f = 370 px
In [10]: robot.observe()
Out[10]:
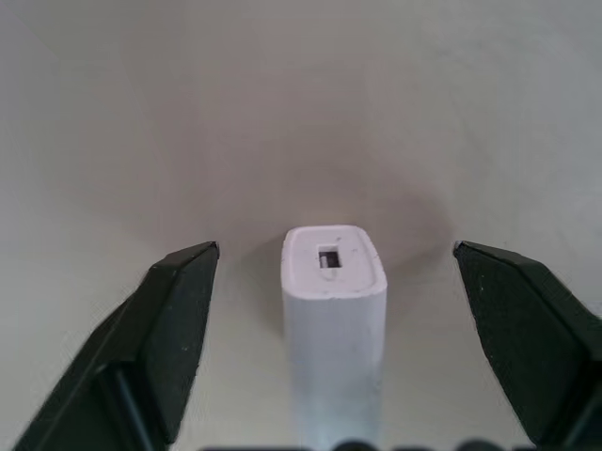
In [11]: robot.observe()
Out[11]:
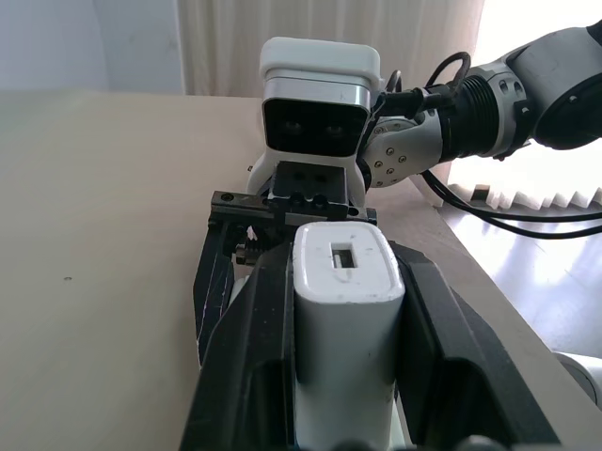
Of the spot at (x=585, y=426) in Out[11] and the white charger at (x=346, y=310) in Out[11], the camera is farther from the spot at (x=585, y=426) in Out[11].
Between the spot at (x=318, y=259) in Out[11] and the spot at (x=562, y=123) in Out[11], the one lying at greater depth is the spot at (x=562, y=123) in Out[11].
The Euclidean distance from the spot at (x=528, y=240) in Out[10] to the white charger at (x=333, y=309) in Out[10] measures 6.7 centimetres.
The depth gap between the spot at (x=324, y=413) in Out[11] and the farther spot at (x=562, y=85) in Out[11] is 15.7 centimetres.
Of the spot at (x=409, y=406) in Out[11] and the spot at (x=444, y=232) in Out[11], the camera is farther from the spot at (x=444, y=232) in Out[11].
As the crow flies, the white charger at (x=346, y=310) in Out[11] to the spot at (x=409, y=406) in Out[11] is 2.2 centimetres.
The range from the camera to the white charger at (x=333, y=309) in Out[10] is 7.9 centimetres.
